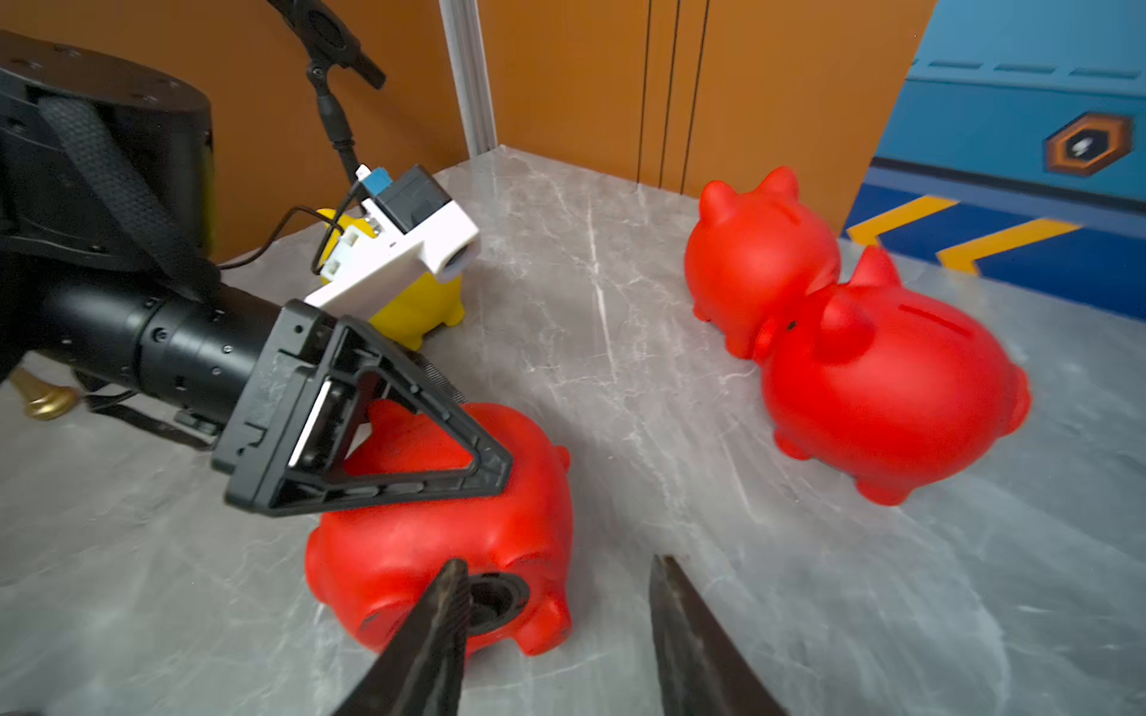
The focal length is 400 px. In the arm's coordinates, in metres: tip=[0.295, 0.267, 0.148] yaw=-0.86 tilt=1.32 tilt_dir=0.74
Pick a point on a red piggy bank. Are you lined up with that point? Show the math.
Red piggy bank: at (893, 386)
Where the gripper would land if lowered straight down: (585, 706)
Error right in the image ≈ 0.157 m
Error up in the image ≈ 0.100 m
Image right, in the arm's axes = (cos(yaw), sin(yaw)) = (cos(-0.86), sin(-0.86)) = (0.652, -0.758)
Image up, in the arm's axes = (-sin(yaw), cos(yaw)) = (0.758, 0.652)
Move = error right · image right + error up · image up = 0.157 · (0.652, -0.758) + 0.100 · (0.758, 0.652) = (0.178, -0.054) m
Target = tip + move = (0.295, 0.267) + (0.178, -0.054) = (0.473, 0.213) m
Length of the move = √(0.178² + (-0.054)²) = 0.186 m
Lined up (within 0.02 m)? 0.186 ≥ 0.02, so no
